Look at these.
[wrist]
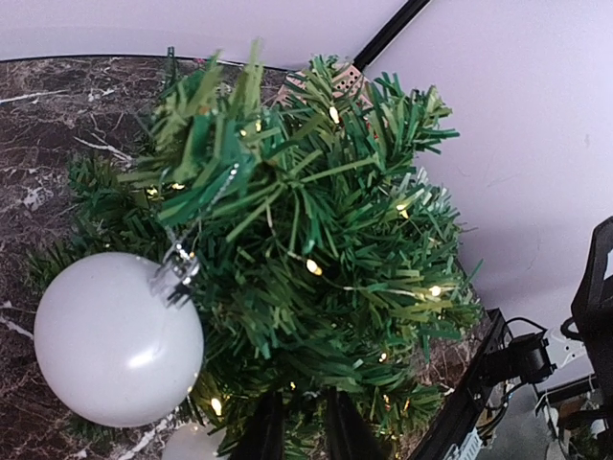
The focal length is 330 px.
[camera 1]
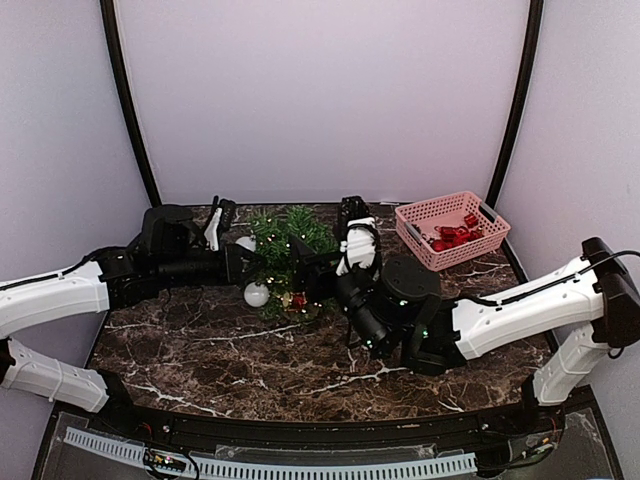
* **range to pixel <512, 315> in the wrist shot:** 66.5 cm
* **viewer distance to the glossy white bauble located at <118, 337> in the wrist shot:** 6.3 cm
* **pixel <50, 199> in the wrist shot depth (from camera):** 26.5 cm
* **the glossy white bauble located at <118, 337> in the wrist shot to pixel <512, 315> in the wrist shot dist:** 84.4 cm
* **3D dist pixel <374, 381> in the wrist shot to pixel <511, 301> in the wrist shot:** 74.8 cm
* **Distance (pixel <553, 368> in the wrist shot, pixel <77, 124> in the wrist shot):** 77.0 cm
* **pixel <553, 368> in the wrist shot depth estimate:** 39.0 cm
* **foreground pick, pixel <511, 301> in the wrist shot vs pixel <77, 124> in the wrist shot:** pixel <77, 124> in the wrist shot
